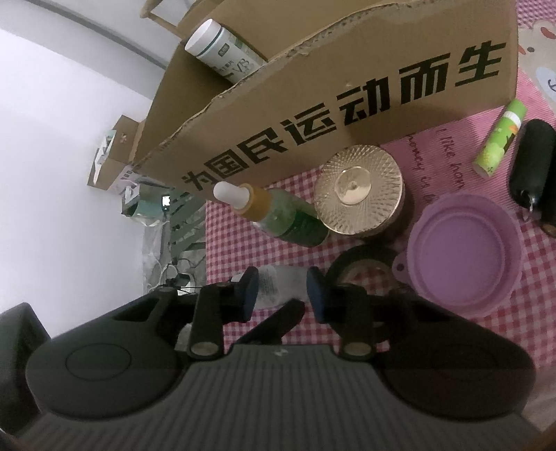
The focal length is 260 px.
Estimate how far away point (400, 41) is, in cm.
9.6
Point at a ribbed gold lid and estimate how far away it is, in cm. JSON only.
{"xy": [360, 185], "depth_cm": 14.5}
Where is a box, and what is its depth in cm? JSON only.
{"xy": [352, 71], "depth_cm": 11.9}
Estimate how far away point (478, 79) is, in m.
0.109
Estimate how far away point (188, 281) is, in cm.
106.0
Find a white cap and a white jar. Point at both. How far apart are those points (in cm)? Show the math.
White cap: at (236, 196), depth: about 14.1 cm
White jar: at (211, 44), depth: about 25.2 cm
Difference in the image plane: about 19.8 cm
Depth difference = 25.2 - 14.1 = 11.1 cm
Distance = sqrt(difference in the image plane^2 + depth difference^2) = sqrt(19.8^2 + 11.1^2) = 22.7 cm
